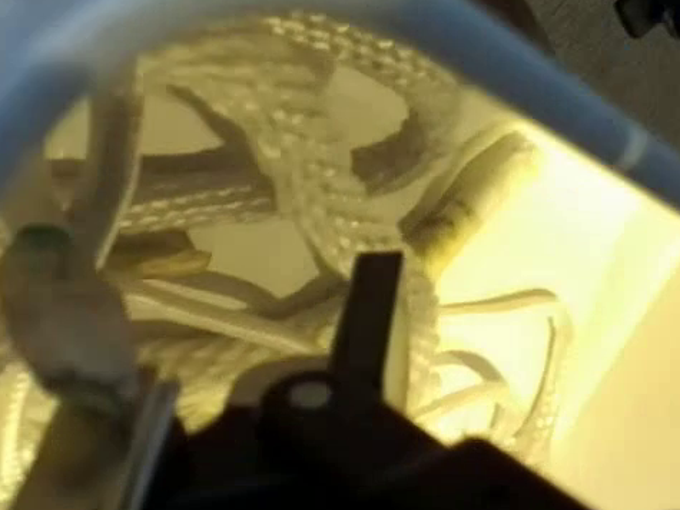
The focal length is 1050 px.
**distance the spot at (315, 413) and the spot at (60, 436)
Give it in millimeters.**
~25mm

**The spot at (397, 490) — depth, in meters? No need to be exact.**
~0.09m

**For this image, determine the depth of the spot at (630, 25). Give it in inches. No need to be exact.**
~17in

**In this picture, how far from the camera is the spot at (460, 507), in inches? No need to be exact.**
~4in

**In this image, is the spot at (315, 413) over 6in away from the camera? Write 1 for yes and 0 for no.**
0

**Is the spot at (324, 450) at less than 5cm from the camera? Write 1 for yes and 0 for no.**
0

